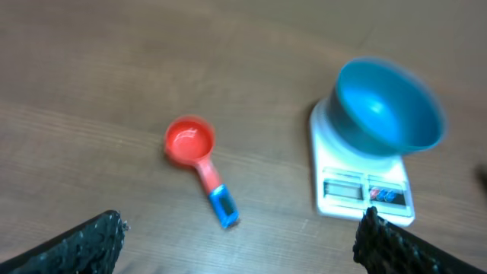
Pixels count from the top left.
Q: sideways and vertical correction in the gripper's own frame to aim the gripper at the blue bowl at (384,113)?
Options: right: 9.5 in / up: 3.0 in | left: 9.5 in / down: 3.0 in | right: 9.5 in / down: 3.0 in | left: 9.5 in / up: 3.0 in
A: right: 9.5 in / down: 3.0 in
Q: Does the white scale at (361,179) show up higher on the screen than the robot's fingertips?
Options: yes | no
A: yes
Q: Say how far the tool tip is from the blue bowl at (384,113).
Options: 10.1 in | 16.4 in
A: 16.4 in
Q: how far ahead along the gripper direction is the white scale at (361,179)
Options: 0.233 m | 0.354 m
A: 0.233 m
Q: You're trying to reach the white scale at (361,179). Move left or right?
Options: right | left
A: right
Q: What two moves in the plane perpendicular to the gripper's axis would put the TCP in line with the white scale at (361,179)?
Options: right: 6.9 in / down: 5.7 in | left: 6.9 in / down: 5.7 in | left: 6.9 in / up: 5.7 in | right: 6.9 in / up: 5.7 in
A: right: 6.9 in / down: 5.7 in
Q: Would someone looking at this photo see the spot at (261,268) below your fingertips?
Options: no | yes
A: yes
